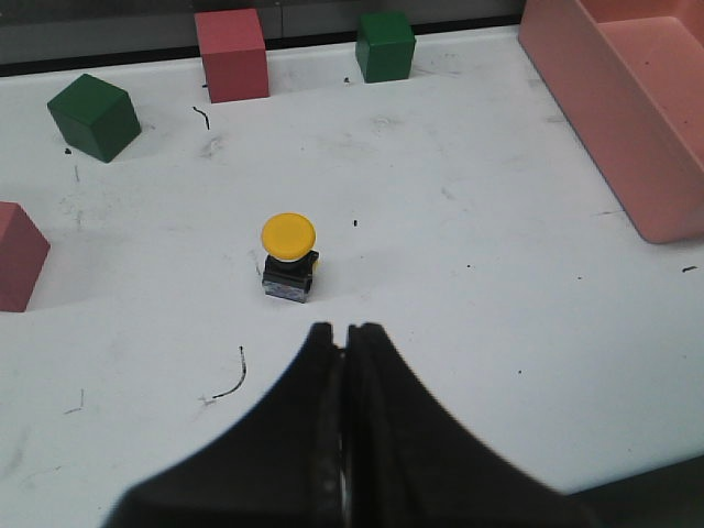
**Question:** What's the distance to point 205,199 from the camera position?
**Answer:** 48.0cm.

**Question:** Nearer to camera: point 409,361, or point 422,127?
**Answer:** Point 409,361.

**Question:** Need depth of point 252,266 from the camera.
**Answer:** 44.7cm.

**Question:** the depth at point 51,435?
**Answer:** 36.7cm.

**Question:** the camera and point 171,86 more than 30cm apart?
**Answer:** Yep.

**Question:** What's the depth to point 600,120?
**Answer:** 50.8cm.

